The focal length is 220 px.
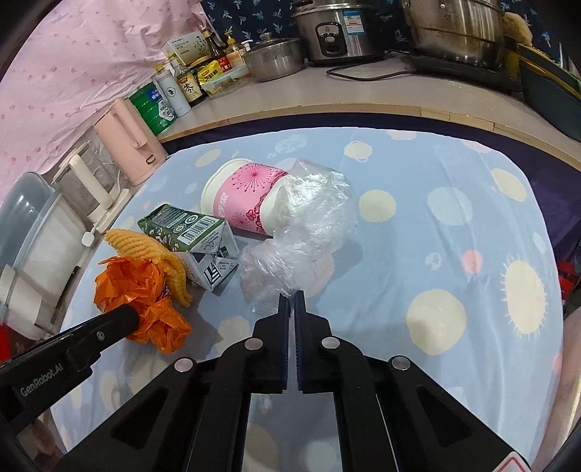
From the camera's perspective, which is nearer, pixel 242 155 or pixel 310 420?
pixel 310 420

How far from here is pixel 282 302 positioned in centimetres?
11.0

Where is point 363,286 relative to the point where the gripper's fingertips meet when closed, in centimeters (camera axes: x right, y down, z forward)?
(5.0, -0.6, 2.3)

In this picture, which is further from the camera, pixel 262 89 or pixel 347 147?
pixel 262 89

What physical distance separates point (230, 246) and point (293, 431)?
0.149 meters

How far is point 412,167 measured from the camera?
0.201 meters

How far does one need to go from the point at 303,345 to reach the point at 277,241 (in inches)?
2.32

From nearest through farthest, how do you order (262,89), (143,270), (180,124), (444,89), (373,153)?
(143,270)
(373,153)
(444,89)
(262,89)
(180,124)

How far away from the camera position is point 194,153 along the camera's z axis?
397 millimetres

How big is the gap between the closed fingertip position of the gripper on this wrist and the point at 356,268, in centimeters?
6.0

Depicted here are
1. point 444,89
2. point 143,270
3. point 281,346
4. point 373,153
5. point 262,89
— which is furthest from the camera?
point 262,89

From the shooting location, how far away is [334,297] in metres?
0.155

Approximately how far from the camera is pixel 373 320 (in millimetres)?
137

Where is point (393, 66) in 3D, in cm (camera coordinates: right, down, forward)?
(24.9, -43.6, 38.3)

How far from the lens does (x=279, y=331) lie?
0.288ft

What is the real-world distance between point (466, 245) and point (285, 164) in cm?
21.5

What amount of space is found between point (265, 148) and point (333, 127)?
10.4cm

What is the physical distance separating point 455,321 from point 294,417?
0.123 metres

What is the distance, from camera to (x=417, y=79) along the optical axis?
0.300m

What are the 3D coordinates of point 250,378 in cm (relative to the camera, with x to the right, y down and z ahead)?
(-1.4, 4.5, 6.5)

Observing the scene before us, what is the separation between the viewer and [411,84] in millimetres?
289

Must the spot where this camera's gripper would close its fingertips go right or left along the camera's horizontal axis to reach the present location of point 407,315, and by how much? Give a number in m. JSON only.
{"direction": "right", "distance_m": 0.076}

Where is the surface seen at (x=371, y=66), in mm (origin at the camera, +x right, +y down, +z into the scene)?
(199, -442, 406)

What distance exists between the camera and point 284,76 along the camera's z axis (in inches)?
20.27

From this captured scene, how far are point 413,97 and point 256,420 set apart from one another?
424mm

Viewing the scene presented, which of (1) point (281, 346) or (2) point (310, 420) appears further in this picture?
(2) point (310, 420)

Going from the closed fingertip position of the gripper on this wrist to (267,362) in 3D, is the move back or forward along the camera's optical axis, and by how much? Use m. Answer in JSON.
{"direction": "back", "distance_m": 0.057}
